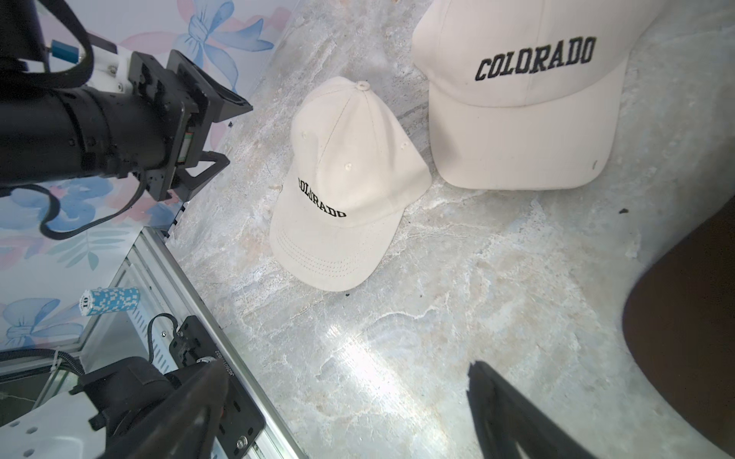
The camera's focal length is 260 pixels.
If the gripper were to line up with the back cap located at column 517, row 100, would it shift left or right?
For the back cap located at column 517, row 100, it's right.
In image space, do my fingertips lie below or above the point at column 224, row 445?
In the picture, the fingertips are above the point at column 224, row 445.
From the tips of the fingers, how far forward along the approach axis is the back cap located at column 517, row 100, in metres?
0.207 metres ahead.
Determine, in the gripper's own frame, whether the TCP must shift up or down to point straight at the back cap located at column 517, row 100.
Move the gripper up.
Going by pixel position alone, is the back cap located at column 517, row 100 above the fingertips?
Yes.
